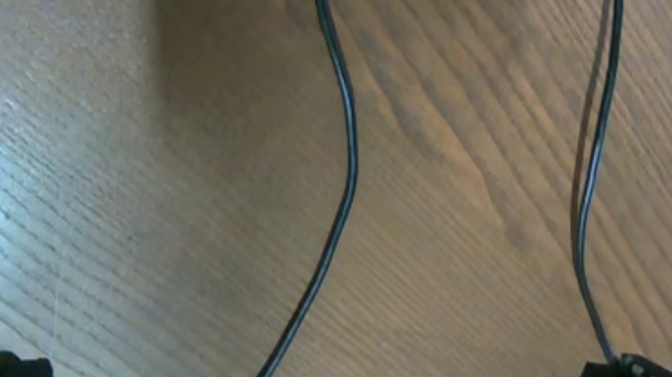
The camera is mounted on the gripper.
Measured from the camera, the spot at pixel <381, 222> is 0.281 m away.
A string stretched from the spot at pixel <263, 169> to the spot at pixel <464, 53> would measure 0.110 m.
In the depth comparison of the spot at pixel <131, 229> and the spot at pixel <464, 53>, the closer one is the spot at pixel <131, 229>.
The estimated depth of the spot at pixel <250, 232> from the camera is 0.258 m.
Between the spot at pixel <381, 222> and the spot at pixel <285, 151>, the distance is 0.060 m.
From where the picture was taken, the spot at pixel <285, 151> is about 0.255 m away.
From the look of it, the spot at pixel <263, 169> is 0.254 m from the camera.
